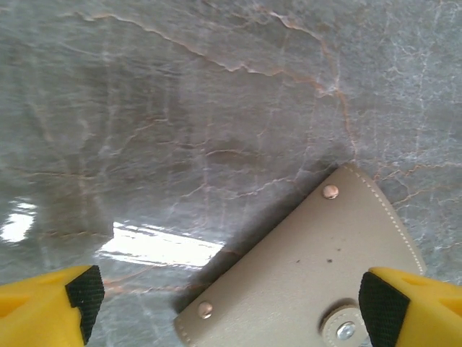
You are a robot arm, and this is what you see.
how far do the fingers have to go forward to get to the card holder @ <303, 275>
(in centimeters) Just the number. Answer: 2.1
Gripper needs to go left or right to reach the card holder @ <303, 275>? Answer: right
